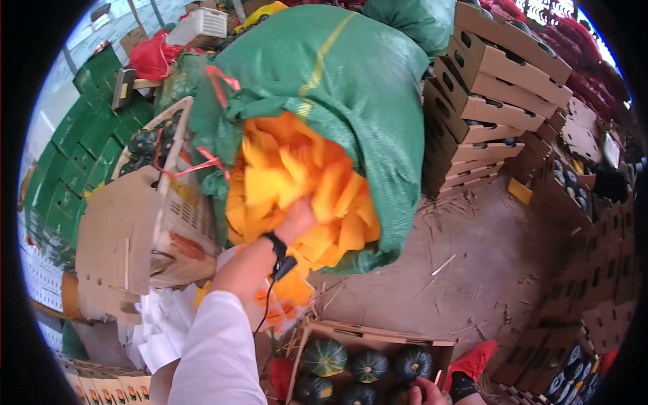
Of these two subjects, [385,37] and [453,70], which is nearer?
[453,70]

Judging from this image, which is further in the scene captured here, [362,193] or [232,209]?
[232,209]

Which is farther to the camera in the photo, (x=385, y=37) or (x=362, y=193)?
(x=385, y=37)

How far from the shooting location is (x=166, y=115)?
1.913 ft

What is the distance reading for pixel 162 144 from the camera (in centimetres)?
48.4

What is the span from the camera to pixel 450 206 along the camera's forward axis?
0.642 m

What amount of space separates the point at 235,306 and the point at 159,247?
0.283 meters

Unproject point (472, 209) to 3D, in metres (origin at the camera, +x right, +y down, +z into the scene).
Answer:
(0.501, -0.004, 0.632)

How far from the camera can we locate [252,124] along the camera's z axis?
17.87 inches

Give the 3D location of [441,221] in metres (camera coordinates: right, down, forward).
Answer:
(0.356, 0.037, 0.624)

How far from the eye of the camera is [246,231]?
1.785 feet

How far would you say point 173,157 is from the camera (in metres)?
0.418

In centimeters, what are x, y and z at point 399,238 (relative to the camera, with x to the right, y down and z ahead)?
(14.0, 6.0, 42.8)

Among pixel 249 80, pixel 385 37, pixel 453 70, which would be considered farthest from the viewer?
pixel 385 37

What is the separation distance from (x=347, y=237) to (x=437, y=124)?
1.331ft

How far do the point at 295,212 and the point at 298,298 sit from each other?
28.2 centimetres

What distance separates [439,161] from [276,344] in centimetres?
73.7

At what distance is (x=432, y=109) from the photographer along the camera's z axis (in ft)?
1.613

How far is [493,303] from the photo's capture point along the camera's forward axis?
1.578 ft

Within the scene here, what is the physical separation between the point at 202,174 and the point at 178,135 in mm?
162

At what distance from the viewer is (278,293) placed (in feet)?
1.896

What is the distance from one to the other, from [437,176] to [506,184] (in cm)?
43.2

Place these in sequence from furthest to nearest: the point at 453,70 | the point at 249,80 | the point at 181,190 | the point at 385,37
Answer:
the point at 385,37 > the point at 181,190 > the point at 453,70 > the point at 249,80
